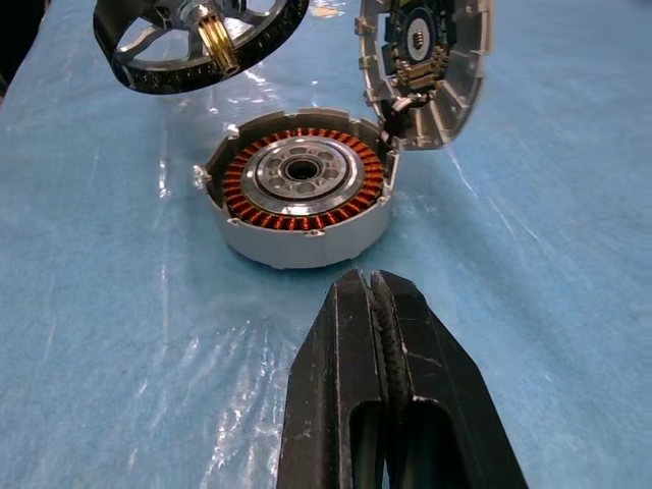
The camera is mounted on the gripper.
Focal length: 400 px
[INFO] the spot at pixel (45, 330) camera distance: 16.8 centimeters
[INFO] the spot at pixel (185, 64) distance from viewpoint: 15.8 centimeters
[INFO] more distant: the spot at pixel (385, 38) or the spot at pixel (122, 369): the spot at pixel (385, 38)
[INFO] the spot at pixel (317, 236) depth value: 16.5 centimeters
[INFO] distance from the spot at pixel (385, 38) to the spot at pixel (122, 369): 18.4 centimeters
